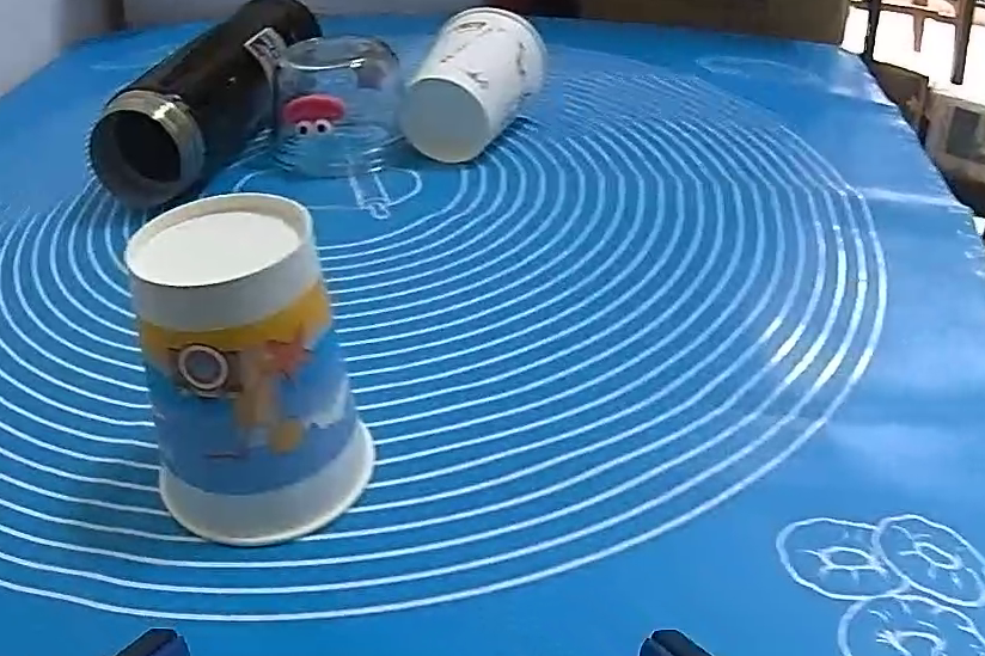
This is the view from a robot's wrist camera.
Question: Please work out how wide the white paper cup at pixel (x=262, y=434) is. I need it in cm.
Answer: 5.4 centimetres

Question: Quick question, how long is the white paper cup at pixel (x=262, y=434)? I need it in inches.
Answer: 4.0 inches

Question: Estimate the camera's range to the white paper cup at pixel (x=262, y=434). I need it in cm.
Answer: 23.9 centimetres

